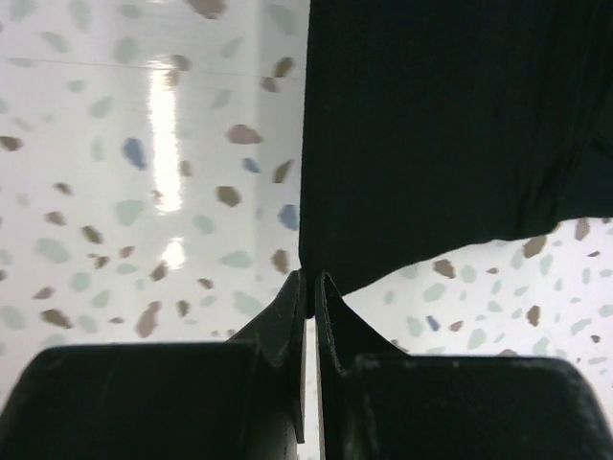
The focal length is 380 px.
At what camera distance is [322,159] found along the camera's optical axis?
0.236 m

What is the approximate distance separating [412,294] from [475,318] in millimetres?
59

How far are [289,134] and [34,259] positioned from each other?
0.597ft

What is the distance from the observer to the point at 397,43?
0.217 m

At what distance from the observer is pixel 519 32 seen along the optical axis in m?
0.223

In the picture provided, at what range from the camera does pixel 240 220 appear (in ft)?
0.812

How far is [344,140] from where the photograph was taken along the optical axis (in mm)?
233

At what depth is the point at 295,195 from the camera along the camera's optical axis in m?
0.247

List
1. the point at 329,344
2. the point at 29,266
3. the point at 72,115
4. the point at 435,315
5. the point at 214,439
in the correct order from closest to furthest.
1. the point at 214,439
2. the point at 329,344
3. the point at 72,115
4. the point at 29,266
5. the point at 435,315

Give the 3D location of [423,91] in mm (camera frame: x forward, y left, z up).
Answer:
(229, -67, 88)

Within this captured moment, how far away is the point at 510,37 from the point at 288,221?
6.93 inches

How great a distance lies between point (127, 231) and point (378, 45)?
192 millimetres

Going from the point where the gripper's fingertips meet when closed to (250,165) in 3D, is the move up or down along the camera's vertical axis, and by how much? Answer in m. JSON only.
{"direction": "up", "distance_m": 0.062}

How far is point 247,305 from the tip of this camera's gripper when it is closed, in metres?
0.131

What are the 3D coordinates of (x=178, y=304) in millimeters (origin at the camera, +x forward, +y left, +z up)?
(261, 94, -47)

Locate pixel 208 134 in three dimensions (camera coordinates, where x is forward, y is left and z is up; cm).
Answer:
(22.8, 6.4, 6.1)

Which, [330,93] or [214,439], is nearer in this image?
[214,439]

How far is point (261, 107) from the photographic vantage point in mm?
227

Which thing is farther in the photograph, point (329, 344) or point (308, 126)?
point (308, 126)

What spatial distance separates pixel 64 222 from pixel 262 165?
13.0cm

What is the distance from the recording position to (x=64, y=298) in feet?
0.821

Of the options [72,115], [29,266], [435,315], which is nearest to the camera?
[72,115]

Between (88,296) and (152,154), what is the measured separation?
0.108 metres

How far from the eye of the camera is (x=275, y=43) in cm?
21.6

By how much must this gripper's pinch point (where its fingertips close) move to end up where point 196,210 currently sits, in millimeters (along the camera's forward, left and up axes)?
(93, 74, 34)

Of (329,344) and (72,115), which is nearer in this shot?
(329,344)

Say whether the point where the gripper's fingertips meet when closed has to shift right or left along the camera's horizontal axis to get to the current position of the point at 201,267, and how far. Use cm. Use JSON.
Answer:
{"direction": "left", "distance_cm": 7.5}
